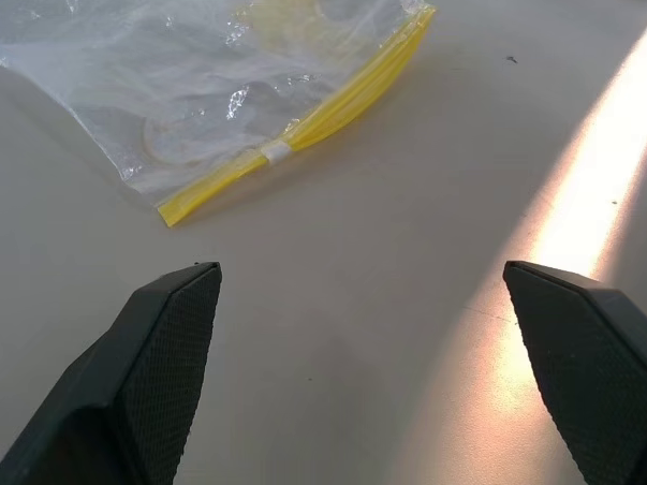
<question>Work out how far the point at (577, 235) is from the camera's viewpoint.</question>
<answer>~18 centimetres.</answer>
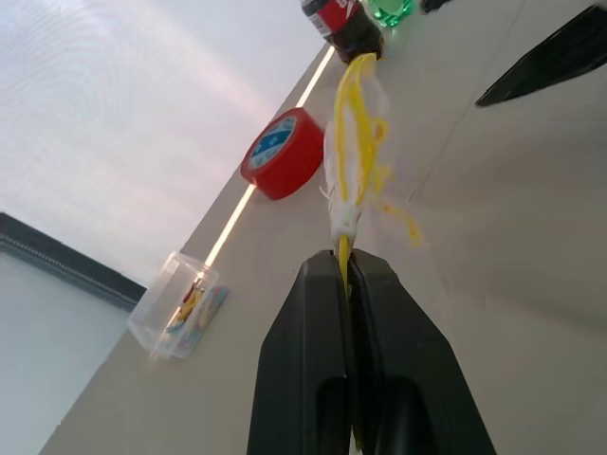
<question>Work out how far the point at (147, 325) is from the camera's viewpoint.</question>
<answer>~44 centimetres.</answer>
